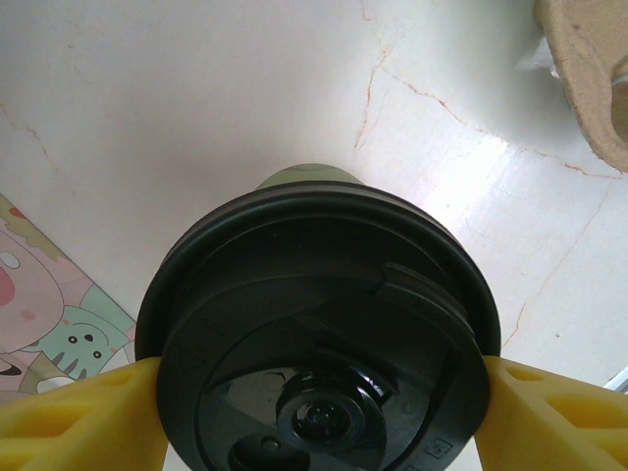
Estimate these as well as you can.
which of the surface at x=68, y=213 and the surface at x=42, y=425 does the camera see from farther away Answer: the surface at x=68, y=213
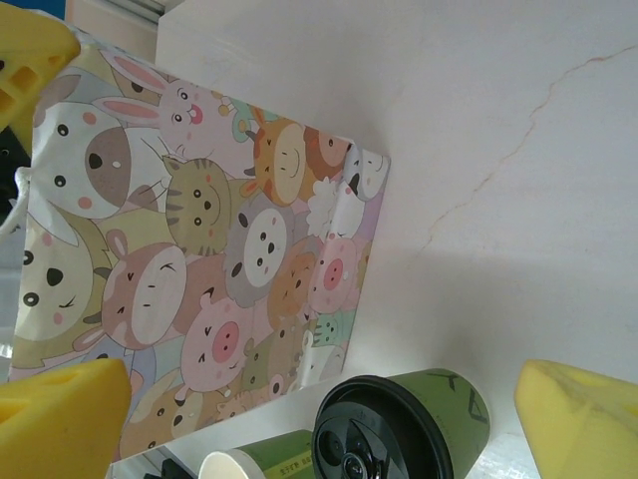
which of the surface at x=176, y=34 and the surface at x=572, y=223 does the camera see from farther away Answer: the surface at x=176, y=34
